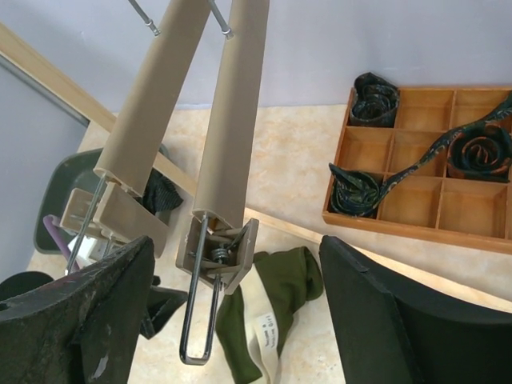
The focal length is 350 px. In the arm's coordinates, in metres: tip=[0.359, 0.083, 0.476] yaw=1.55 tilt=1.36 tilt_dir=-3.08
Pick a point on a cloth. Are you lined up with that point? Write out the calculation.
Cloth: at (286, 271)
Going straight down, the gripper lands at: (239, 242)
Error right in the picture: about -0.084 m (measured in the arm's xy plane; from this camera angle, the point appears right of the landing spot)
Error up in the picture: about 0.099 m (measured in the arm's xy plane; from this camera angle, the point appears below the landing spot)
Picture right, in the arm's axes = (cos(yaw), sin(yaw)) = (cos(1.55), sin(1.55)) = (0.021, 1.000)
Picture up, in the arm's axes = (-sin(yaw), cos(yaw)) = (-1.000, 0.021)
Move = error right * picture right + error up * picture up = -0.084 * (0.021, 1.000) + 0.099 * (-1.000, 0.021) = (-0.101, -0.082) m
New position = tip + move = (0.359, 0.083) + (-0.101, -0.082) = (0.258, 0.001) m
Distance to move = sqrt((-0.101)^2 + (-0.082)^2) = 0.130 m
Lined up (within 0.02 m)? 0.130 >= 0.02, so no
